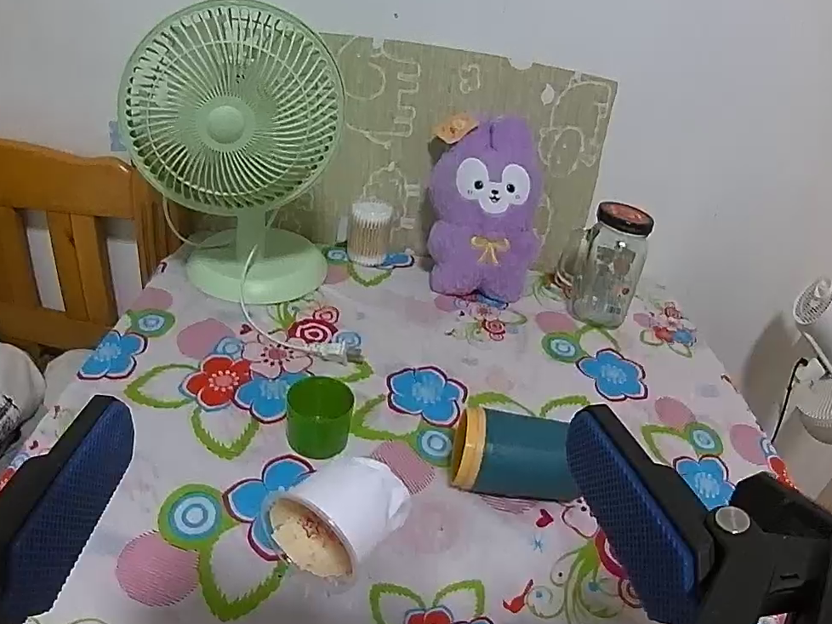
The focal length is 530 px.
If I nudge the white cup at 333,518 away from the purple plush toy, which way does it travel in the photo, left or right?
left
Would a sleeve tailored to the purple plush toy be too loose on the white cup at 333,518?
yes
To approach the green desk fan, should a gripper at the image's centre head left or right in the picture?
left
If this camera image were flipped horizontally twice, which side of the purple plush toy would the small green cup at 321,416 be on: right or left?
left
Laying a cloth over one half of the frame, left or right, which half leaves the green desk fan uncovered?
right
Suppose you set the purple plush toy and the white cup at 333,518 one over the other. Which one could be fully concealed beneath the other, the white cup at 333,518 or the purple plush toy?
the white cup
